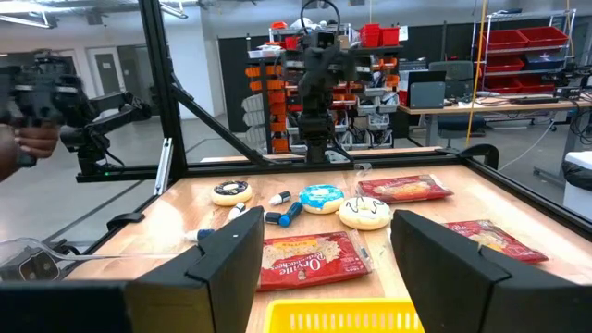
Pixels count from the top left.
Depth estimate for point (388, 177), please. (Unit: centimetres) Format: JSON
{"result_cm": 69.4}
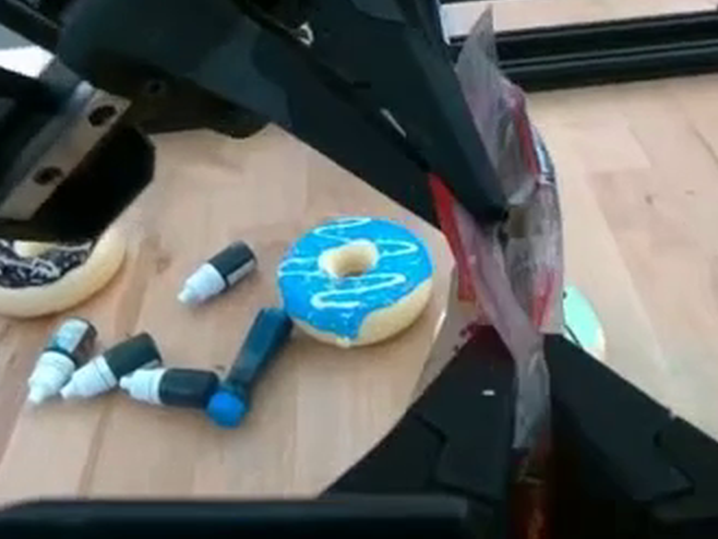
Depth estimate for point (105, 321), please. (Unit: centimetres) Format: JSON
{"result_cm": 42.0}
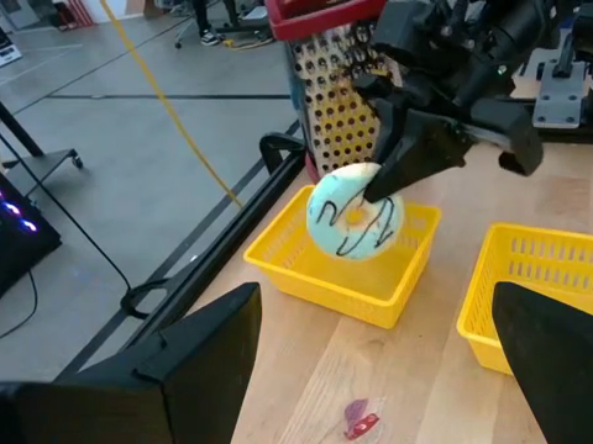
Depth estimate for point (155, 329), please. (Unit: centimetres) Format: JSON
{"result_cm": 39.1}
